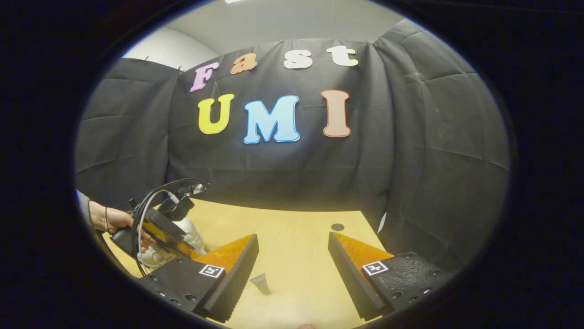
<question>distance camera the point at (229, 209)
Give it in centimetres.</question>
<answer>68.7 centimetres, roughly.</answer>
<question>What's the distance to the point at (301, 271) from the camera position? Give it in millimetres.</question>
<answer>Depth: 327 millimetres.</answer>
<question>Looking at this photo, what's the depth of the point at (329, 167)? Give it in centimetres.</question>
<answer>80.2 centimetres, roughly.</answer>
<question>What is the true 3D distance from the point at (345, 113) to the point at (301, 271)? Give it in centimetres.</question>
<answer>Estimated: 86.3 centimetres.</answer>
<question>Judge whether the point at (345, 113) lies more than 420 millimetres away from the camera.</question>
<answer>yep</answer>
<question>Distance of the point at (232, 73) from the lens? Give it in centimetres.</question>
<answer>About 82.8 centimetres from the camera.</answer>
